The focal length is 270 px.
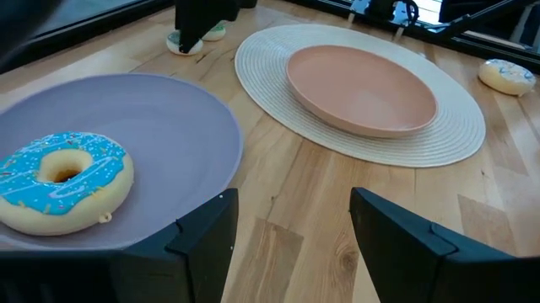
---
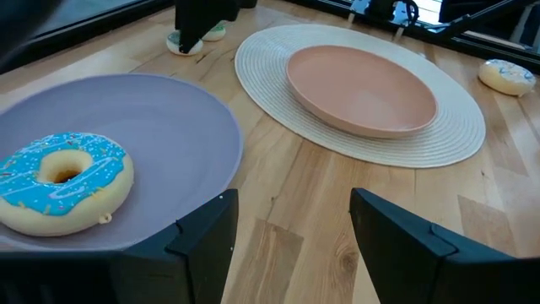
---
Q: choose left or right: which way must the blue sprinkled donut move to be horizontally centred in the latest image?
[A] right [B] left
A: A
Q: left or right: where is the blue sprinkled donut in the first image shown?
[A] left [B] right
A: A
